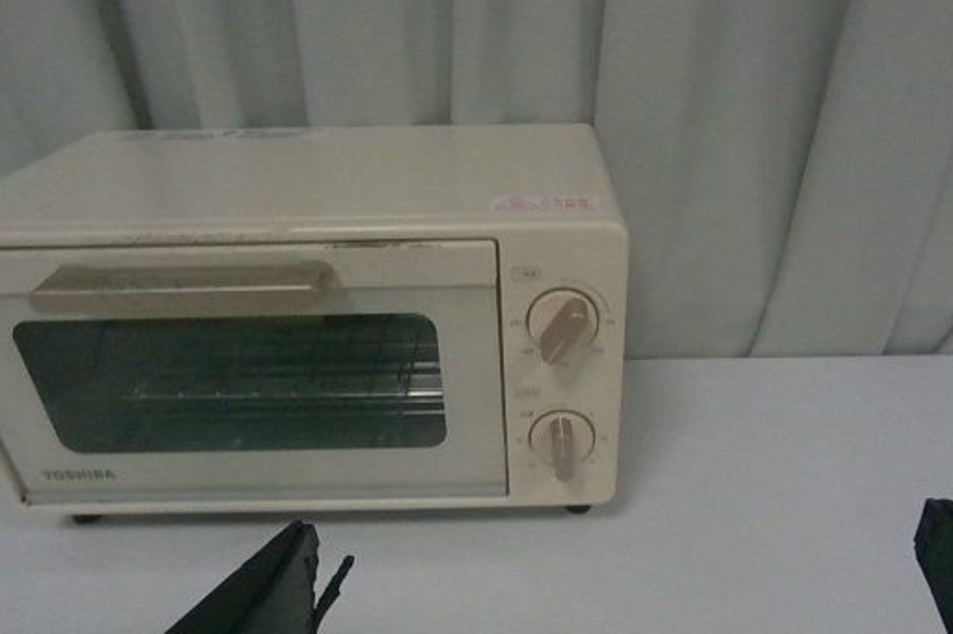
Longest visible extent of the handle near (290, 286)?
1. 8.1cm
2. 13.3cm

2. 13.3cm

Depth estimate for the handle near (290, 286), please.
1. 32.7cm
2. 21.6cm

1. 32.7cm

